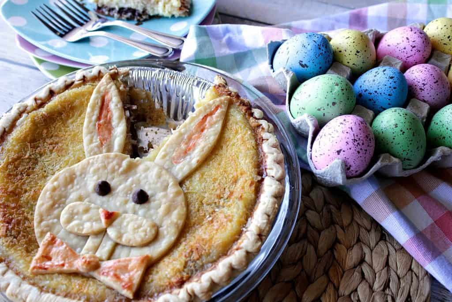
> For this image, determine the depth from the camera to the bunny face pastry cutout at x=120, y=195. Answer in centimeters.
49 cm.
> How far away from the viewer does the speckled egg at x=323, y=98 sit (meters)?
0.56 m.
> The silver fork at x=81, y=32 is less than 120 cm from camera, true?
Yes.
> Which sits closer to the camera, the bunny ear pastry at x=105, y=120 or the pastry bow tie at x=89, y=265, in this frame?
The pastry bow tie.
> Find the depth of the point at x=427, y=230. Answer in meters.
0.55 m.
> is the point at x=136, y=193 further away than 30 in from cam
No.
